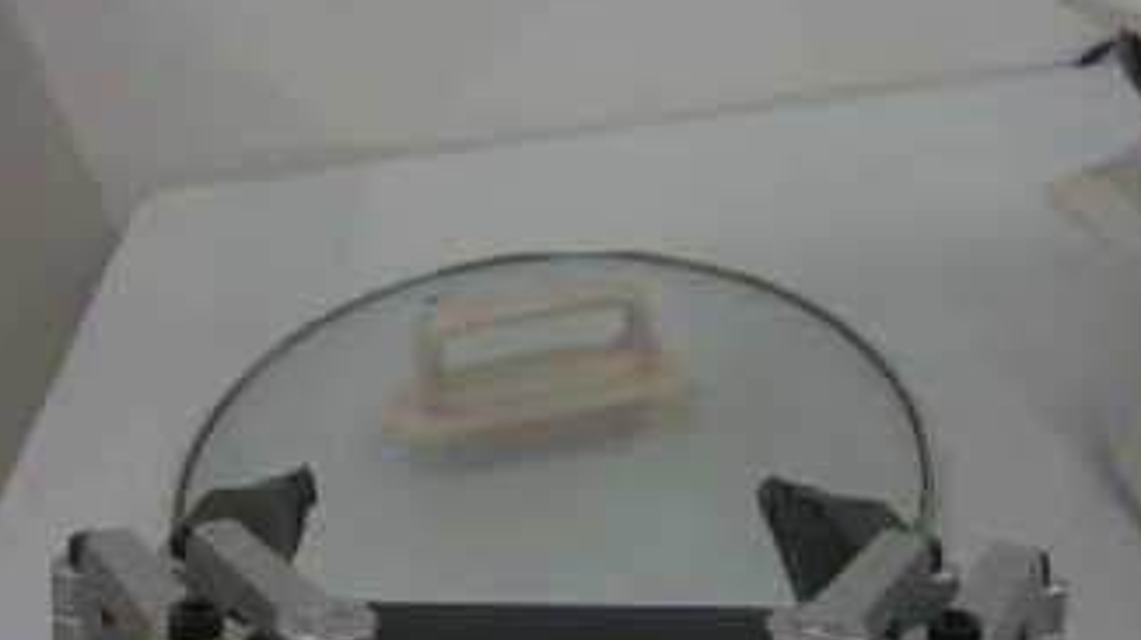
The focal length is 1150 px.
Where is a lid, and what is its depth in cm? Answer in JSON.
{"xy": [544, 407], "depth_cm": 41.8}
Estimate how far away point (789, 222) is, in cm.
58.0
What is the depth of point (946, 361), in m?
0.467
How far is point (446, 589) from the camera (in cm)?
39.0
